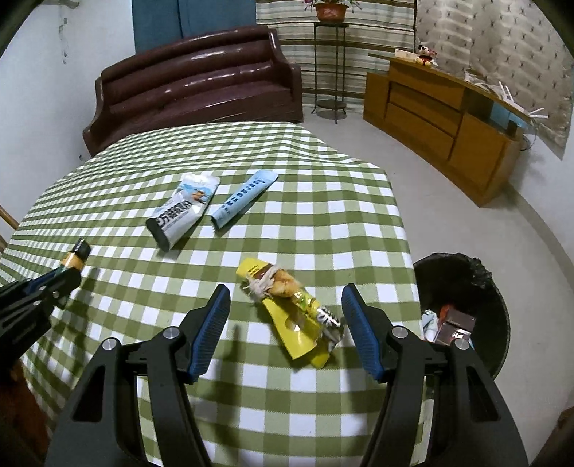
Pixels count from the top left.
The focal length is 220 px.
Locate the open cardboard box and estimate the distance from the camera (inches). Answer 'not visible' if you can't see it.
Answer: not visible
Work out how far the black-lined trash bin near [465, 267] is from the surface at [444, 193]. Answer in a sentence. Answer 'not visible' if you can't see it.
Answer: My estimate is 43.3 inches.
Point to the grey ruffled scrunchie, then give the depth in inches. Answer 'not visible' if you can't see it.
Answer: not visible
Is the camera more than 200 inches away from the surface at [223, 69]?
Answer: No
Which of these is closer to the viewer: the surface at [143, 286] or the surface at [469, 191]? Answer in a sentence.
Answer: That's the surface at [143, 286].
The light blue sachet or the surface at [274, 173]: which one is nearer the camera? Answer in a sentence. Answer 'not visible' if you can't see it.
Answer: The light blue sachet is closer.
Check whether the distance from the camera to the grey-white pouch is below 13 inches. Answer 'not visible' if you can't see it.
Answer: Yes
which is deeper the surface at [399, 200] or the crumpled yellow snack wrapper
Answer in a sentence. Answer 'not visible' if you can't see it.
Answer: The surface at [399, 200] is further.
